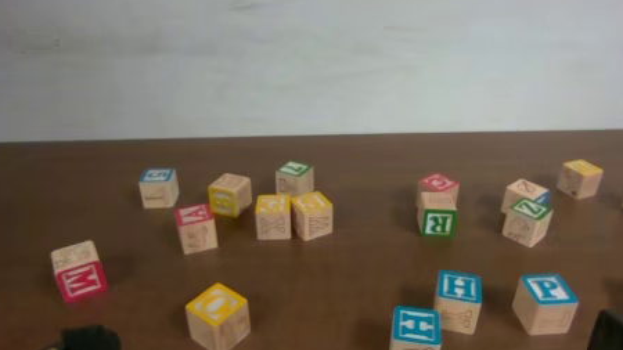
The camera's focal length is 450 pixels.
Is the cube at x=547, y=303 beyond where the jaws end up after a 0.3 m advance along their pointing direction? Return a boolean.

false

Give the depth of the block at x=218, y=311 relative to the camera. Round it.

about 0.30 m

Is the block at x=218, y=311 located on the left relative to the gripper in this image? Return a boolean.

true

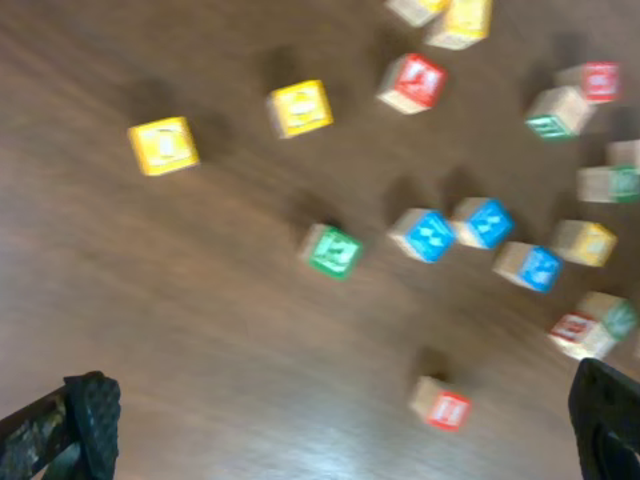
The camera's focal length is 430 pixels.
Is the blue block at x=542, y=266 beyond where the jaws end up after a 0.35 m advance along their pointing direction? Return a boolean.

false

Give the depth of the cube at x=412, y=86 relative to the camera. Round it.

about 0.31 m

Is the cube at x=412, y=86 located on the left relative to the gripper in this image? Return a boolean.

false

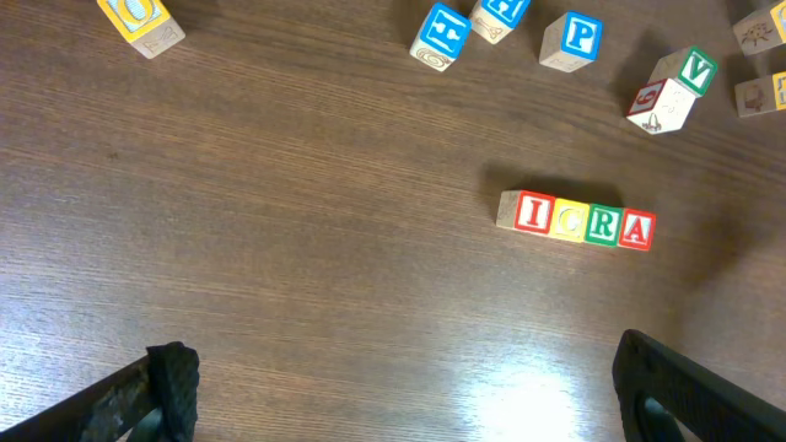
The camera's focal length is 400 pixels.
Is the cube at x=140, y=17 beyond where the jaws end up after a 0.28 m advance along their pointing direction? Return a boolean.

false

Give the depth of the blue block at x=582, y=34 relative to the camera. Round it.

about 0.30 m

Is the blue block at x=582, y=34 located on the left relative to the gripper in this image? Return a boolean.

false

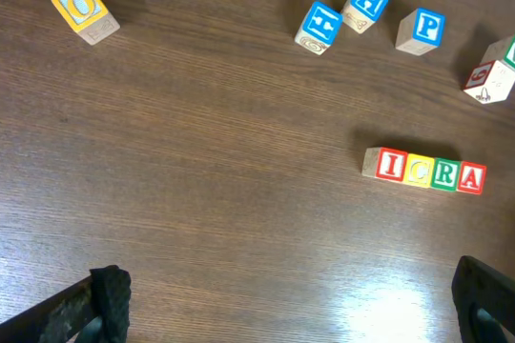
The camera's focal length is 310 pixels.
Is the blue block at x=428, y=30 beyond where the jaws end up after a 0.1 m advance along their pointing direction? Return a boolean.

true

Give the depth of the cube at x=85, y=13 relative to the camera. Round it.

about 0.24 m

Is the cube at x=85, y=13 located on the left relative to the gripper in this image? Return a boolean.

true

